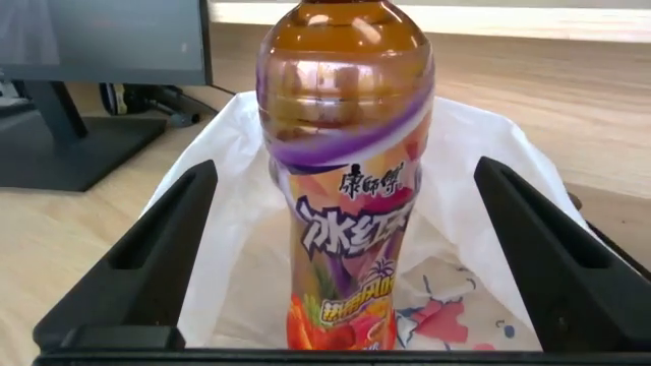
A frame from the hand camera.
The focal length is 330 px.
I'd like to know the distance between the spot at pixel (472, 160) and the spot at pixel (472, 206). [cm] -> 3.4
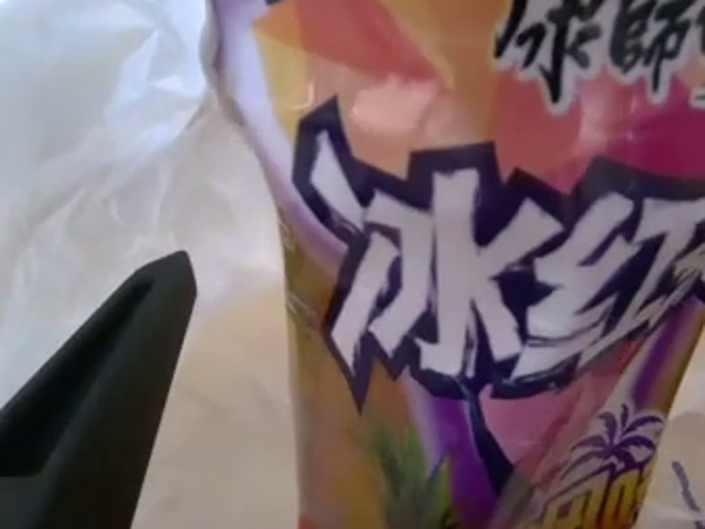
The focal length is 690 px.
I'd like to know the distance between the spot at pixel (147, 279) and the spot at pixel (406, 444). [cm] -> 5.6
